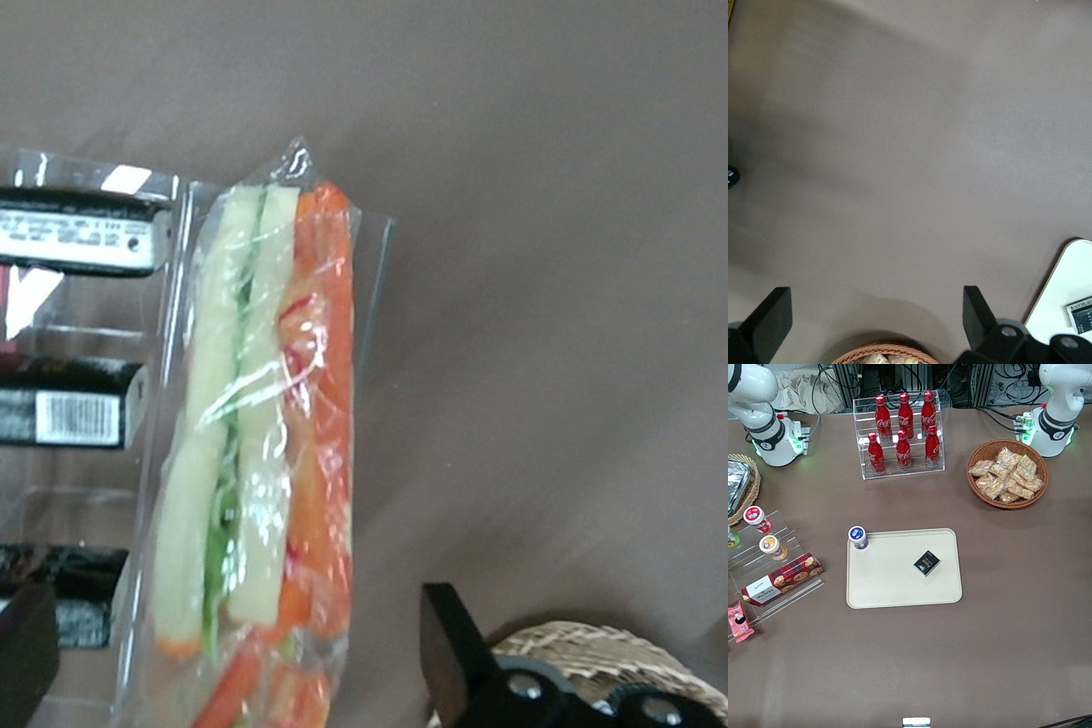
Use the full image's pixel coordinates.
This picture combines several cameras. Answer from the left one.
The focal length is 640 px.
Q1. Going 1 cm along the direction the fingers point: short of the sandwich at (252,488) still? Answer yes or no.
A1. Yes

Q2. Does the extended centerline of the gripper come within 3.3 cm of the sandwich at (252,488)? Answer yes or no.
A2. Yes

